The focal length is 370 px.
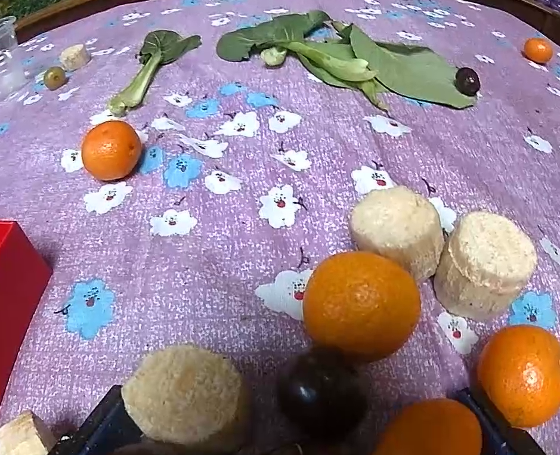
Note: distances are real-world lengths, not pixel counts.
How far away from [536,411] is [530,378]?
11mm

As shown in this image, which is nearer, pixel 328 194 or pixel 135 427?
pixel 135 427

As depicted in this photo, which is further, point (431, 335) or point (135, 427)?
point (431, 335)

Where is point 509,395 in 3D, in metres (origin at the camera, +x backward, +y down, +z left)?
(-0.081, 0.045, -0.065)

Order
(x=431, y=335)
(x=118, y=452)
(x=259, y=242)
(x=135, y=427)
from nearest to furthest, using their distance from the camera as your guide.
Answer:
(x=118, y=452) < (x=135, y=427) < (x=431, y=335) < (x=259, y=242)

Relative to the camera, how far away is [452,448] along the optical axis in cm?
6.7

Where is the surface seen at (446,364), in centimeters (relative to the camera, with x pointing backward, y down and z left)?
(-11.0, 4.5, -5.7)

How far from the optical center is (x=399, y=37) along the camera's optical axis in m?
0.33

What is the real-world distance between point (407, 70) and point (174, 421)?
0.911 feet

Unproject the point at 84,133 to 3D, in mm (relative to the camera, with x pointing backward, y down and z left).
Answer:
(-219, -68, 132)

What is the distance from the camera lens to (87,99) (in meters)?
0.25

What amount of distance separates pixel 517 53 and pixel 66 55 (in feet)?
1.65

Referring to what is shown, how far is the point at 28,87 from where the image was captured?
309 millimetres

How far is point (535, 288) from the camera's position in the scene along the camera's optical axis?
0.419 feet

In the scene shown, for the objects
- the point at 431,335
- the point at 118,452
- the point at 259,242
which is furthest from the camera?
the point at 259,242

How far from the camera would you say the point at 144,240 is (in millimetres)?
153

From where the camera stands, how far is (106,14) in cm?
46.5

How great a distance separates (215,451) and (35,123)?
287 mm

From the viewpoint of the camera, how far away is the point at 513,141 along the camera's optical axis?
20.4cm

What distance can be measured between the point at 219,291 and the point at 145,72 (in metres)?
0.21

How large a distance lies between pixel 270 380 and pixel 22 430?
87 mm

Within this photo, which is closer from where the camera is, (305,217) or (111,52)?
(305,217)

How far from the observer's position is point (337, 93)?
228mm
